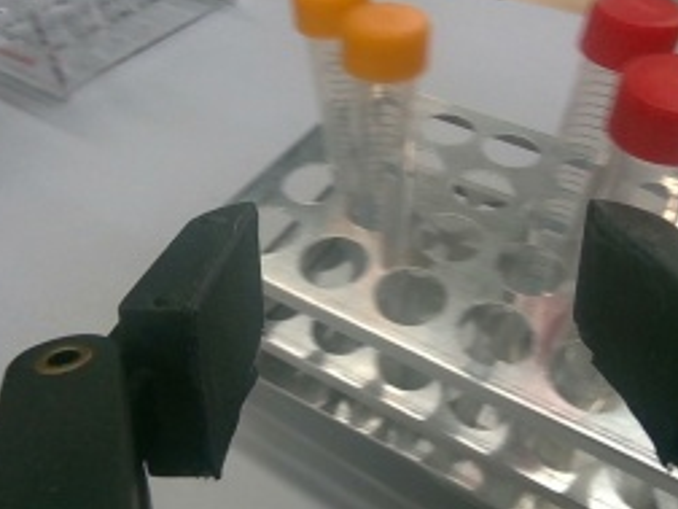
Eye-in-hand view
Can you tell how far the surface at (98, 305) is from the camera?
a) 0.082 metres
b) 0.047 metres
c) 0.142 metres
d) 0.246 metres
d

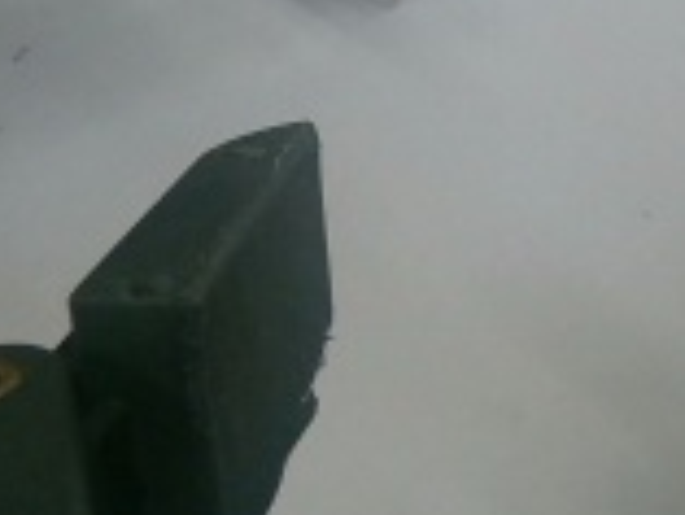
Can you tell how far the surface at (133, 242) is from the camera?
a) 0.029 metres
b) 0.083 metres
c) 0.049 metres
b

